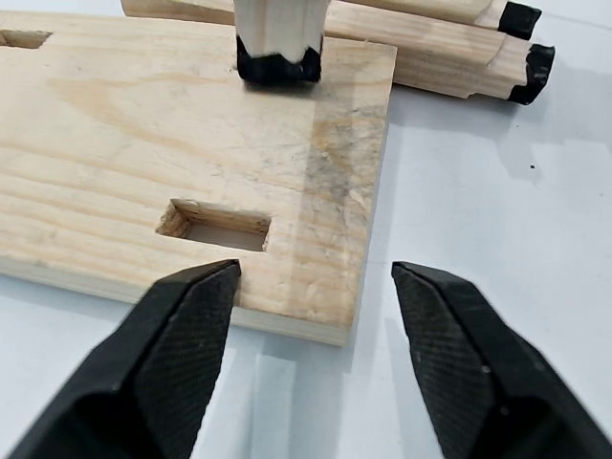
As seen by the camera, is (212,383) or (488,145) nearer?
(212,383)

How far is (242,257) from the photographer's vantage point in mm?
99

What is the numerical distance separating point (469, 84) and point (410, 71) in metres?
0.033

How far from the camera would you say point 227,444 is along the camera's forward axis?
0.336 ft

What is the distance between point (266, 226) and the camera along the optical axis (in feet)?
0.365

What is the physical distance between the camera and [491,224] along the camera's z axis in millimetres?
139

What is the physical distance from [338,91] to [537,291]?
12.6cm

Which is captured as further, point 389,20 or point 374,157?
point 389,20

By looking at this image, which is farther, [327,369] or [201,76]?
[201,76]

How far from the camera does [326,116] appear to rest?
12.7 centimetres

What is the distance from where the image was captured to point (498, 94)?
0.160m

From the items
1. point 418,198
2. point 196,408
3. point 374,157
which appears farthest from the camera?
point 418,198

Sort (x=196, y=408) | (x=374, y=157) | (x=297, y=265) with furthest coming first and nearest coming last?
(x=374, y=157) > (x=297, y=265) > (x=196, y=408)

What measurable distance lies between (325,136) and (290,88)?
3.6 cm

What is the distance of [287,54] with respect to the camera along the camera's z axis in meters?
0.132

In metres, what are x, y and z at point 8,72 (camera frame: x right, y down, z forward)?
(-0.154, -0.090, 0.142)

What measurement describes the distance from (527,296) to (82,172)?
0.188 m

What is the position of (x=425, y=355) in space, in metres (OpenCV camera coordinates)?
(0.030, 0.028, 0.076)

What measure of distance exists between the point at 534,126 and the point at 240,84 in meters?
0.164

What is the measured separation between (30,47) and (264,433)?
0.783 ft

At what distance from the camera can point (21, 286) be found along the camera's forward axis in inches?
5.03

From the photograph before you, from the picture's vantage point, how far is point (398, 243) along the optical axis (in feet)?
0.444

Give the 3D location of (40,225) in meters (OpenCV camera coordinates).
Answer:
(-0.098, -0.009, 0.105)
